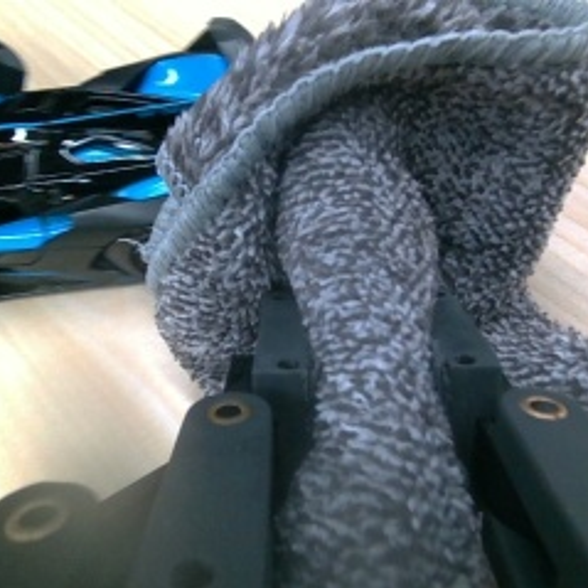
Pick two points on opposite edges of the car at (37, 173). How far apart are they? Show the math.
True size ≈ 5.7 cm
Opposite edges: (15, 94), (69, 288)
Size in the image = sqrt((69 - 15)^2 + (288 - 94)^2) = 201 px
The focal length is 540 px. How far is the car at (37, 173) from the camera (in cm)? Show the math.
Distance from the camera = focal length * true size / size in the image = 540 * 5.7 / 201 = 15.3 cm
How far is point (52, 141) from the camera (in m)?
0.141
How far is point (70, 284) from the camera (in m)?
0.154
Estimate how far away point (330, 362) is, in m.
0.068
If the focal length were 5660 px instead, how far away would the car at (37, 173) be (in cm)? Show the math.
Distance from the camera = focal length * true size / size in the image = 5660 * 5.7 / 201 = 160.5 cm
